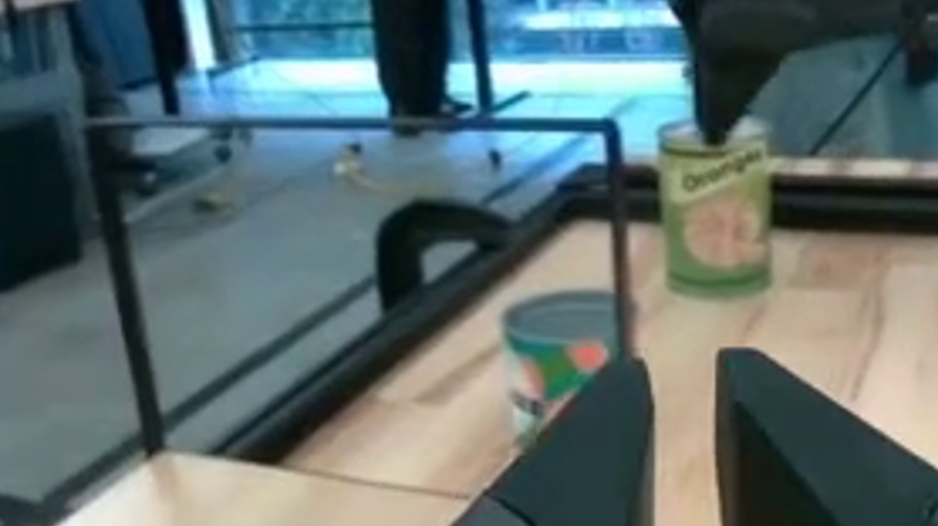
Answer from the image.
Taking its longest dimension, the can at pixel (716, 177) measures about 9.0 cm.
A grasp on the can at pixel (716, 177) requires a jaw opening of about 6.2 cm.
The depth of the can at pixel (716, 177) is 64.2 cm.
